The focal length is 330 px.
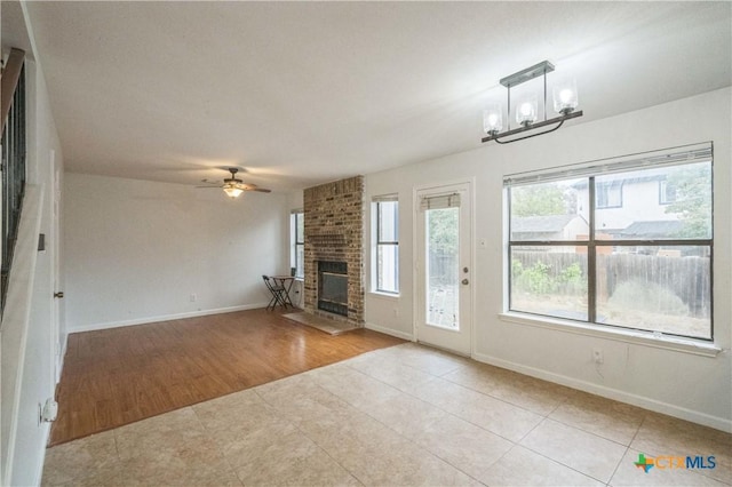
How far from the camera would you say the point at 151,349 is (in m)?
4.23

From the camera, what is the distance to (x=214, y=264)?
20.7 feet

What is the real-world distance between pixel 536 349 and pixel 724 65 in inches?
99.6

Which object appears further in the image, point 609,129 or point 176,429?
point 609,129

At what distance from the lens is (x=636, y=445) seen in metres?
2.21

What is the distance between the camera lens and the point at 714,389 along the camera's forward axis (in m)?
2.38

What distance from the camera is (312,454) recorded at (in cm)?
212

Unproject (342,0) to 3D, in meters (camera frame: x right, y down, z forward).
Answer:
(-0.10, -1.07, 1.46)

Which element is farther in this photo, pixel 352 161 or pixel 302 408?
pixel 352 161

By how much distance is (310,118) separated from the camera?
111 inches

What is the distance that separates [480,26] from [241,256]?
6.04m

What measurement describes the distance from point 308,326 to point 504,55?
14.9ft

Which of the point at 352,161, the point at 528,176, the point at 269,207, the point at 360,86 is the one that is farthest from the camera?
the point at 269,207

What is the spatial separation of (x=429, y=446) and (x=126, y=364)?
3.46 metres

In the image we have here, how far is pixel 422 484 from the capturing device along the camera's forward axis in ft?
6.11

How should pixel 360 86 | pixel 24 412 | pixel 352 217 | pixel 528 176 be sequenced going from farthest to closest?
pixel 352 217 > pixel 528 176 > pixel 360 86 > pixel 24 412

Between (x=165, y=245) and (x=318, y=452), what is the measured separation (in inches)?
196

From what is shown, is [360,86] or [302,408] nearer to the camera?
[360,86]

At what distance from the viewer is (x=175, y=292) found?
5848mm

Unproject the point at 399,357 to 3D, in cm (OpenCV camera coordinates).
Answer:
(39, 133, 386)

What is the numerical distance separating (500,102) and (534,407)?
7.95 feet

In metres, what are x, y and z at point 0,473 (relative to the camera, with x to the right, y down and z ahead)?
(-1.17, 0.74, 1.06)

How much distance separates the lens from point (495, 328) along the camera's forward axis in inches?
142
